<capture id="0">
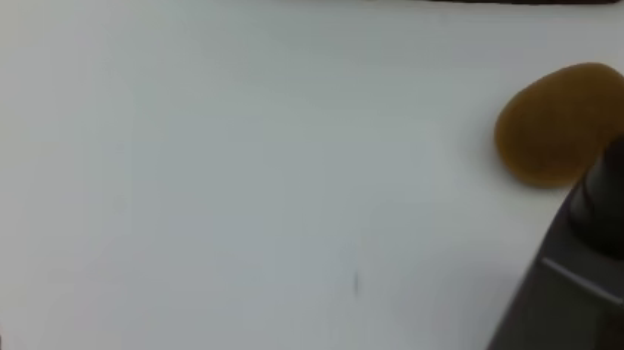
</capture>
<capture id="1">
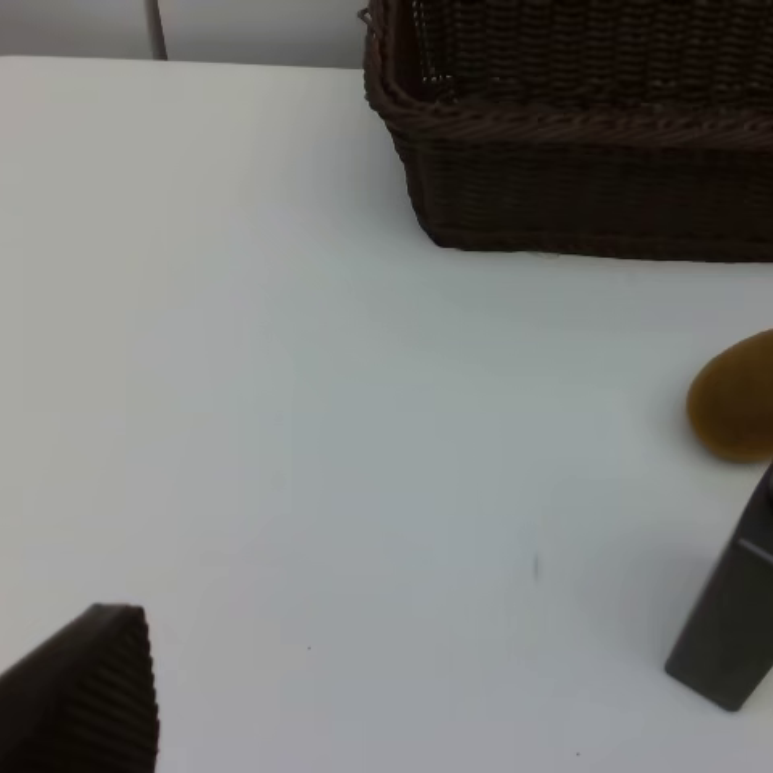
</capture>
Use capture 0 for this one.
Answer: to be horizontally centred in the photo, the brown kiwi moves left.
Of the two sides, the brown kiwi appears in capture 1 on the right.
